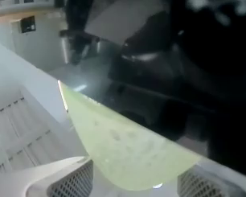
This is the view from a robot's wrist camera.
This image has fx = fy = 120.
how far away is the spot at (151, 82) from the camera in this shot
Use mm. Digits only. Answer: 68
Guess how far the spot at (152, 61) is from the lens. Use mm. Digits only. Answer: 66
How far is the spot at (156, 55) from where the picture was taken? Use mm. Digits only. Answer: 64
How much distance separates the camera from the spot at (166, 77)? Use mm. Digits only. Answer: 63
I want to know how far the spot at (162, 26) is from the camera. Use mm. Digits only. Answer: 58
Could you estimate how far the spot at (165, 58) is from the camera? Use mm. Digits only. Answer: 62
